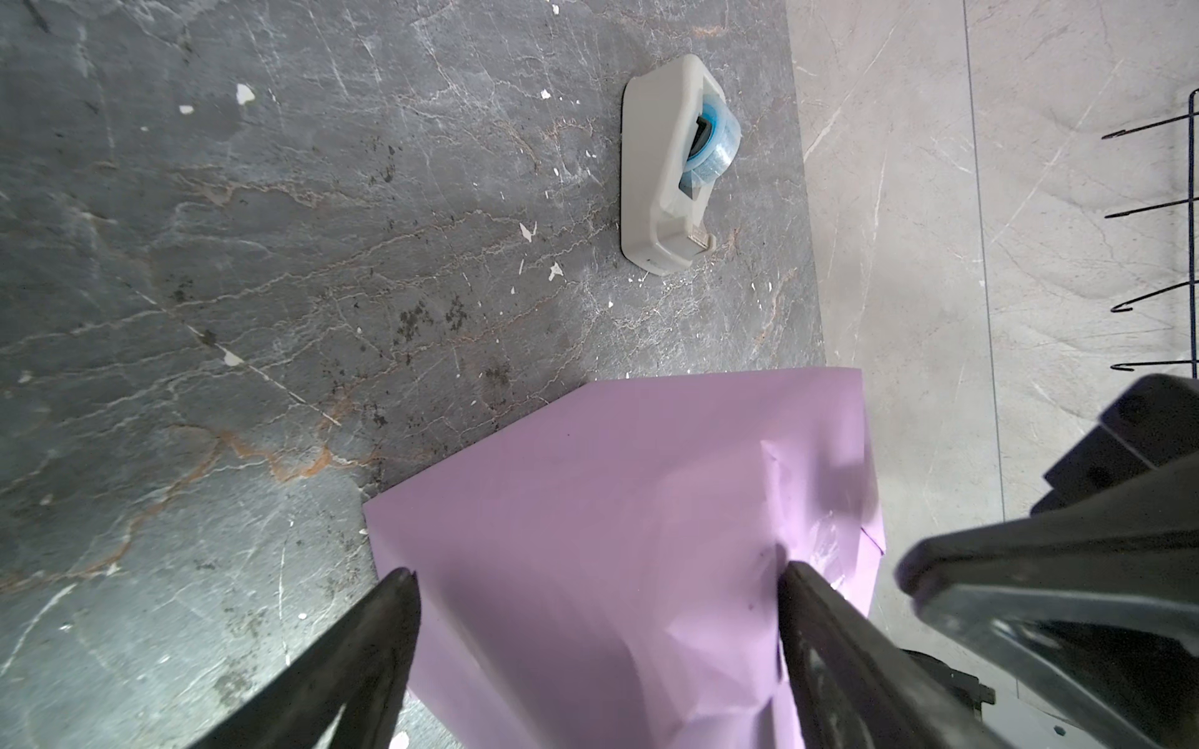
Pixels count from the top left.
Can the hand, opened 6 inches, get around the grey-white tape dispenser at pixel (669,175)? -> Yes.
